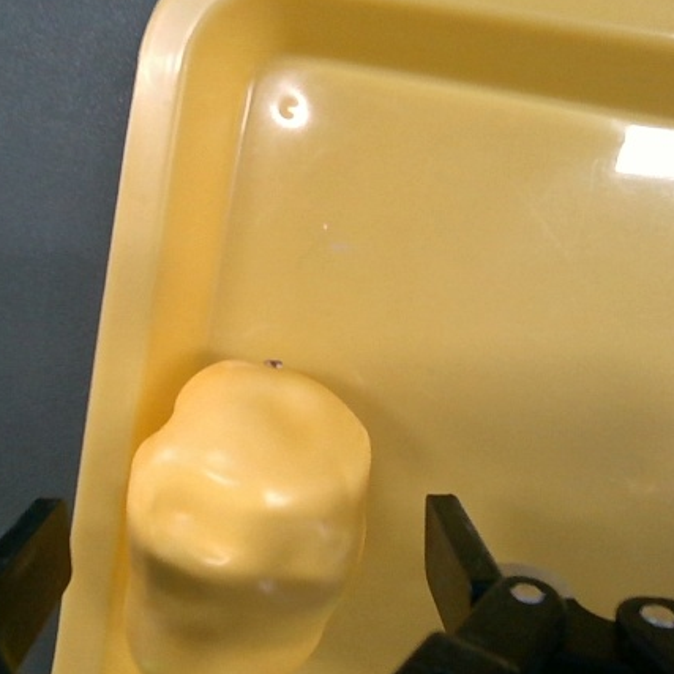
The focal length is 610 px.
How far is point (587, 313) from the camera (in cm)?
18.3
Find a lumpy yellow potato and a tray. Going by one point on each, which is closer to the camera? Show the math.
Lumpy yellow potato: pixel (248, 513), depth ≈ 14.9 cm
Tray: pixel (488, 314), depth ≈ 18.6 cm
Comparison: 14.9 < 18.6
Closer to the camera: lumpy yellow potato
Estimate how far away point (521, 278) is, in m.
0.184
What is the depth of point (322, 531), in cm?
15.1
